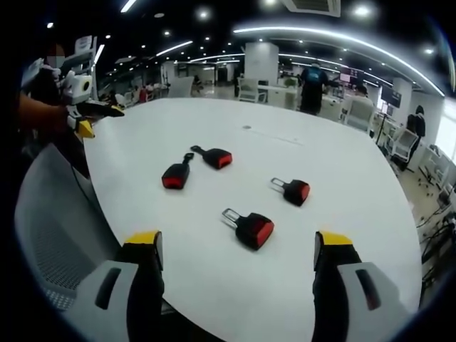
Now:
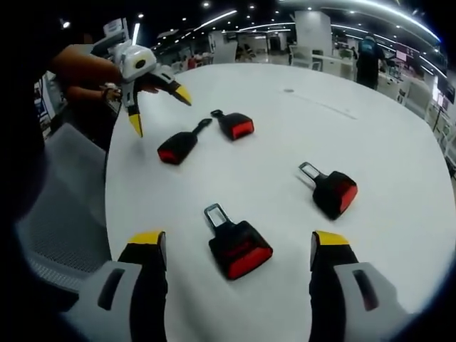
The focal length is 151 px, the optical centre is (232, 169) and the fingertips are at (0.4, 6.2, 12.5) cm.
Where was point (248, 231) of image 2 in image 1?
[257, 216]
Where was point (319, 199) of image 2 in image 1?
[287, 197]
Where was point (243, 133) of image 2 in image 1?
[225, 163]
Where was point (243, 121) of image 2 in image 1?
[225, 154]
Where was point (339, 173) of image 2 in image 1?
[296, 180]
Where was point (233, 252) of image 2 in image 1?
[254, 228]
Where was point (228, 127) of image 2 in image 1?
[214, 159]
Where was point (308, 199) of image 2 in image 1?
[281, 198]
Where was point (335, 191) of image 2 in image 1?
[296, 190]
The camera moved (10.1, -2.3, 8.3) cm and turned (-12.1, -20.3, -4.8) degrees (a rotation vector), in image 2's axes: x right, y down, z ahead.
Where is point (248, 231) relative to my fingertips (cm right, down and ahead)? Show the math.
Match in image 1: (257, 216)
Lens distortion: small
With the camera's turn undone = (257, 216) rotated by (12.1, 20.3, 4.8) degrees = (312, 191)
Parallax in x = 312 - 248 = 64 px
Pixels from centre = 312 - 232 = 80 px
Depth = (focal length · move right - pixels from centre · move ahead) / parallax = (151 · 10.1 - 80 · 8.3) / 64 = (1525.1 - 664) / 64 = 861.1 / 64 = 13.5 cm
Right of the camera ≈ 1.5 cm
Down from the camera ≈ 5.9 cm
Offset = (right, down, depth) - fingertips = (1.5, 5.9, 13.5) - (0.4, 6.2, 12.5) = (1.1, -0.3, 1.0) cm
Between the fingers? maybe
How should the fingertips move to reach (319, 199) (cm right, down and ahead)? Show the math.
Match in image 1: (287, 197)
Lens distortion: too large to triangulate
Depth by eye ≈ 15.7 cm
Right of the camera ≈ 10.4 cm
Down from the camera ≈ 3.7 cm
Offset = (right, down, depth) - fingertips = (10.4, 3.7, 15.7) - (0.4, 6.2, 12.5) = (10.0, -2.5, 3.2) cm
Between the fingers? no
